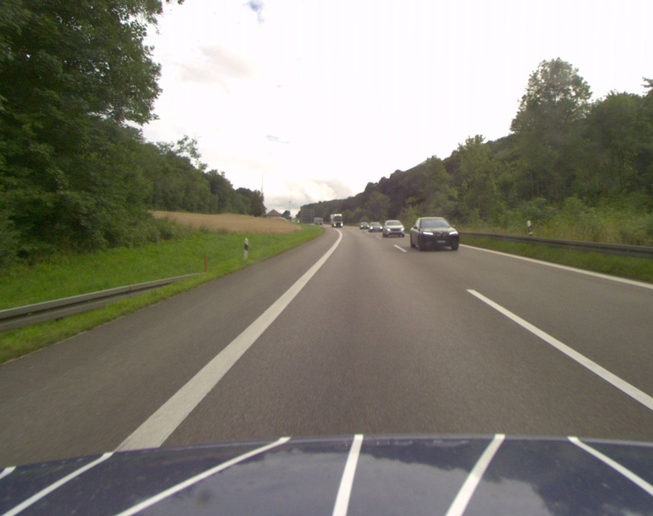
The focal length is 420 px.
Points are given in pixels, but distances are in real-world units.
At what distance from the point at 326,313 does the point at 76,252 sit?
12.2 meters

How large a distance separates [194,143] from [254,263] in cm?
1407

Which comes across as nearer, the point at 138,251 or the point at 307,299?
the point at 307,299

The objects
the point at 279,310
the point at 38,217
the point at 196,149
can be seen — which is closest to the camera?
the point at 279,310

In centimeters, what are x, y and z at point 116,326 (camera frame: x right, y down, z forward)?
(-350, 113, 747)

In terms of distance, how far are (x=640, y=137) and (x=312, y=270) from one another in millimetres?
55901

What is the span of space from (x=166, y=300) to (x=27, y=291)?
158 inches

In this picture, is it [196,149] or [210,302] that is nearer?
[210,302]

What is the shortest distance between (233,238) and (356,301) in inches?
735

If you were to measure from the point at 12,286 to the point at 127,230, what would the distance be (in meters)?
7.86

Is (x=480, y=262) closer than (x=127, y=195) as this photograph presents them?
Yes

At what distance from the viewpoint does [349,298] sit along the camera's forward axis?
925 centimetres

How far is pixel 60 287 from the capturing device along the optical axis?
11.5 metres

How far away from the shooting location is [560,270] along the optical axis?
12040 mm

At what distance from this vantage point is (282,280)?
12.6 m

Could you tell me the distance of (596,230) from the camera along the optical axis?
1552 cm

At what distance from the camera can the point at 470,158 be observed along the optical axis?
75.6 meters

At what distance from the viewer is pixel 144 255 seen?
1693cm

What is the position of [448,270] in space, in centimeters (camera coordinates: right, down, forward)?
(394, 40, 1309)

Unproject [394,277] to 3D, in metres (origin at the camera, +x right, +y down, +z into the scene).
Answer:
(2.03, 0.54, 12.19)

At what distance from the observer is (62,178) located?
13608mm

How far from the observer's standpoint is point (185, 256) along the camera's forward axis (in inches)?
691

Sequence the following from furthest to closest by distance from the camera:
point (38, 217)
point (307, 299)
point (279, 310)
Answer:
point (38, 217) > point (307, 299) > point (279, 310)
